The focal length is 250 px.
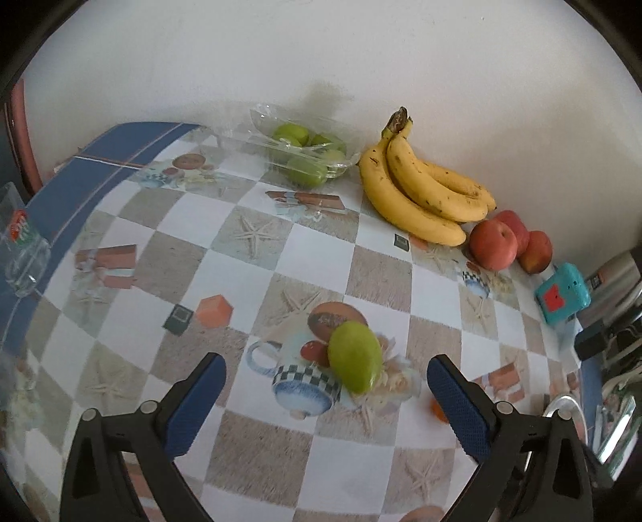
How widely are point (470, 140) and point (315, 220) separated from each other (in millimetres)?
289

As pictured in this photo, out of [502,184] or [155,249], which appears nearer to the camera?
[155,249]

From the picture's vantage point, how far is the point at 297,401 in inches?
6.51

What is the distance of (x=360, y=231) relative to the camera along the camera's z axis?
0.267 m

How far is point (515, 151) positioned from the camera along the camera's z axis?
274 millimetres

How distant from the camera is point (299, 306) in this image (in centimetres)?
20.6

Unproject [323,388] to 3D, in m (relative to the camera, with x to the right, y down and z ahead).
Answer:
(-0.001, 0.080, 0.175)

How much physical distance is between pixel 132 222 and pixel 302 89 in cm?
30.0

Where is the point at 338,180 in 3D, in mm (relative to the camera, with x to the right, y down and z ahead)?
(19, -140, 318)

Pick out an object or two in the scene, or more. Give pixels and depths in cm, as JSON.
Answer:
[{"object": "counter", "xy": [321, 257], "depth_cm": 23.6}]

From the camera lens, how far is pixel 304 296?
211 millimetres

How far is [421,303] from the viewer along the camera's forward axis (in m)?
0.236

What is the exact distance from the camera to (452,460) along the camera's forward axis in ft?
0.515

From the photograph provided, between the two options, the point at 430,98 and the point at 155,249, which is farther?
the point at 430,98

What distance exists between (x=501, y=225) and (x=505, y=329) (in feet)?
0.462

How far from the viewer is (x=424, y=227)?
273mm

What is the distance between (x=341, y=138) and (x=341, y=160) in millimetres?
96

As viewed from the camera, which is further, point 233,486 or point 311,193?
point 311,193
